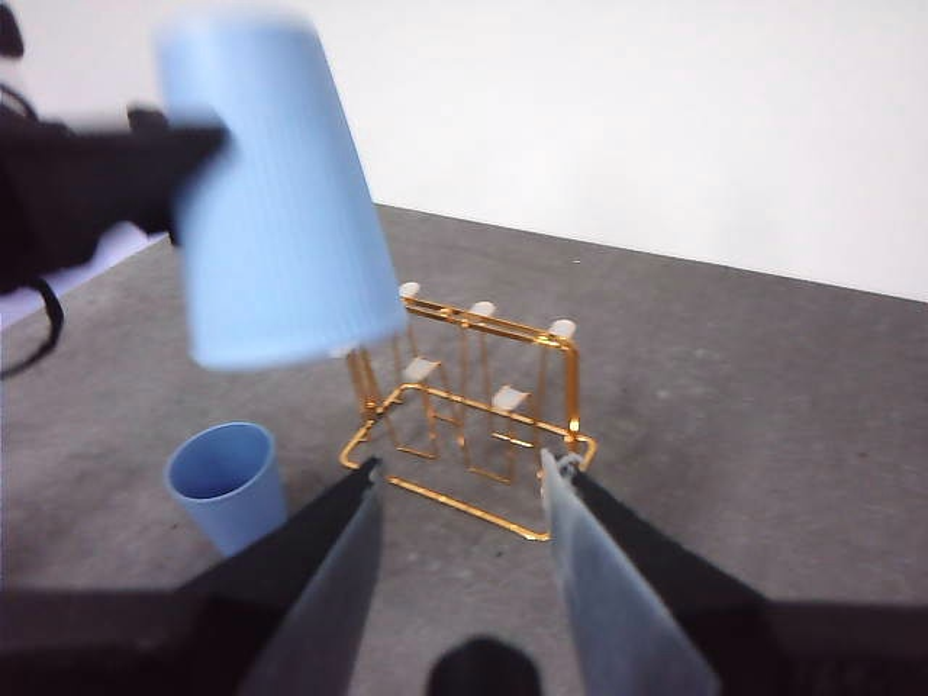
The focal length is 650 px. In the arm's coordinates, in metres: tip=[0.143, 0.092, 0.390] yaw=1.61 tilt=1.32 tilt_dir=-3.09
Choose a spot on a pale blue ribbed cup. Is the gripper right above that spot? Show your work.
Pale blue ribbed cup: pixel (287, 268)
Spot straight below the gripper: below the image
Error right in the image ≈ -0.076 m
Error up in the image ≈ 0.142 m
Image right, in the arm's axes = (cos(yaw), sin(yaw)) = (cos(1.61), sin(1.61)) = (-0.039, 0.999)
Image up, in the arm's axes = (-sin(yaw), cos(yaw)) = (-0.999, -0.039)
Move = error right * image right + error up * image up = -0.076 * (-0.039, 0.999) + 0.142 * (-0.999, -0.039) = (-0.139, -0.081) m
Target = tip + move = (0.143, 0.092) + (-0.139, -0.081) = (0.004, 0.011) m
Length of the move = sqrt((-0.139)^2 + (-0.081)^2) = 0.161 m
Lined up (within 0.02 m)? 0.161 >= 0.02, so no
